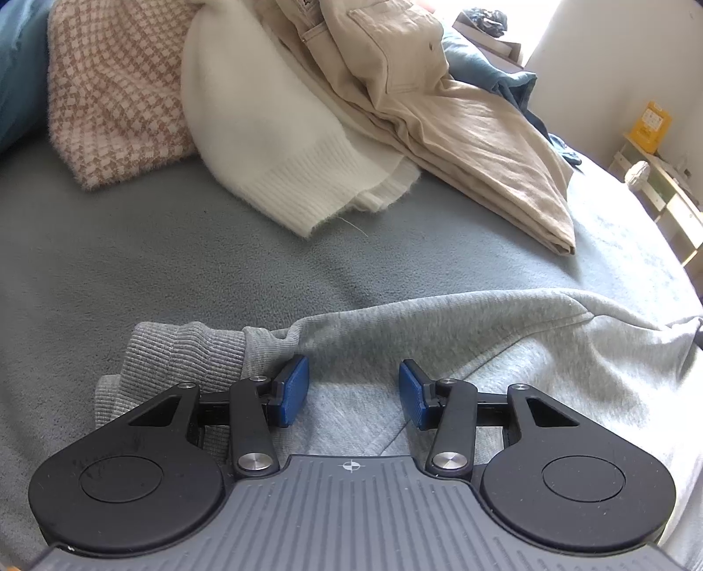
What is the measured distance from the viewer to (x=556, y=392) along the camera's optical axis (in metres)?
0.170

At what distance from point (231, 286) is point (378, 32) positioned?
0.253m

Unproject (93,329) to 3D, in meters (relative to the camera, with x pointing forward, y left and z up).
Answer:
(0.131, 0.136, -0.021)

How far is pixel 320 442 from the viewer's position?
0.125 metres

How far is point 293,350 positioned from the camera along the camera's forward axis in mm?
137

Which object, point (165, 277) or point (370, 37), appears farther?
point (370, 37)

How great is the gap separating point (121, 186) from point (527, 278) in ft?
1.107

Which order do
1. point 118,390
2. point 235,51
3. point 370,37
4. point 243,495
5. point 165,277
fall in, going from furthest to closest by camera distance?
point 370,37
point 235,51
point 165,277
point 118,390
point 243,495

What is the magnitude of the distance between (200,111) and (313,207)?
0.117 meters

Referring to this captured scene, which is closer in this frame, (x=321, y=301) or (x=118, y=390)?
(x=118, y=390)

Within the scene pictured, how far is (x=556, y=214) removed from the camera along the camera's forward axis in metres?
0.305

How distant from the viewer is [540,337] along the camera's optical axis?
0.587 ft

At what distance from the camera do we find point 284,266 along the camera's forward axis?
0.195m

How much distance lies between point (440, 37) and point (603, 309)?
1.115 ft

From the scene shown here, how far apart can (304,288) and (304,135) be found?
12.2 centimetres

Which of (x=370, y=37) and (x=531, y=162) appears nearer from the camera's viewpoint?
(x=370, y=37)

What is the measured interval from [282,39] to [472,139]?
0.706 ft

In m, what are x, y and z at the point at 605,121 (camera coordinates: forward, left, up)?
(1.247, -1.374, 0.923)

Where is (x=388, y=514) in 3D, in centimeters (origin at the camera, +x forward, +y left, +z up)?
(4.9, -0.6, -4.0)

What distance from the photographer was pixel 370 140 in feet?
0.953

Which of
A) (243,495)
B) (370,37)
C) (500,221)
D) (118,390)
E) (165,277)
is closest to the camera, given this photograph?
(243,495)

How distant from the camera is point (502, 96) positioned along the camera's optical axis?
0.343m

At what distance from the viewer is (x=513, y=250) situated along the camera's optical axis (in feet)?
0.918
